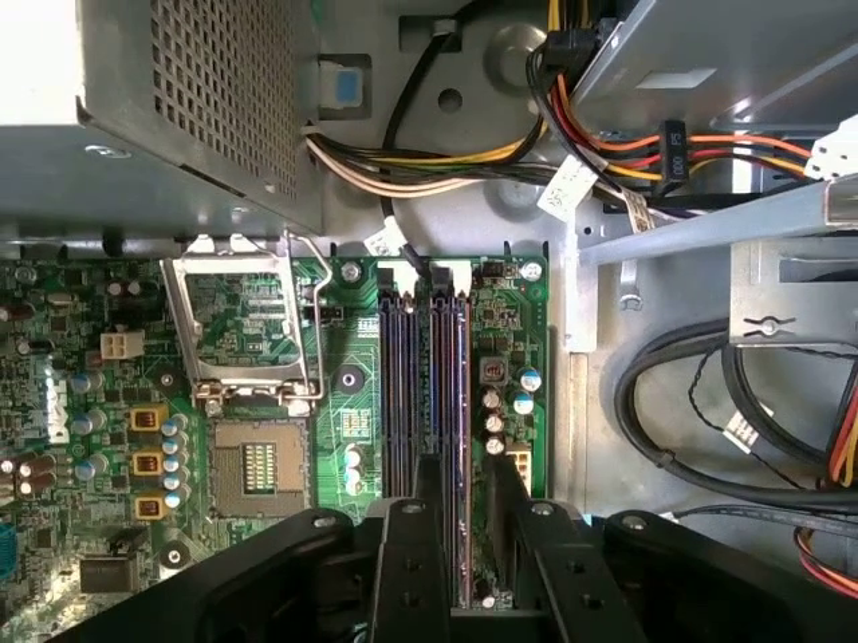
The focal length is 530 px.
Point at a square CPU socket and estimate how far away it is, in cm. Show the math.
Pixel: (262, 462)
Endpoints: (258, 421), (258, 515)
Size in pixels = 515 - 421 = 94 px
Physical size ≈ 4.0 cm
Distance = focal length * physical size / size in pixels = 530 * 4.0 / 94 = 22.6 cm
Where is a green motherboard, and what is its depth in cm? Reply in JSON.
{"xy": [81, 403], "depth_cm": 21.8}
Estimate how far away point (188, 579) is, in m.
0.08
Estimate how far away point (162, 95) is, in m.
0.09
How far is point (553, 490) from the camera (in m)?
0.23
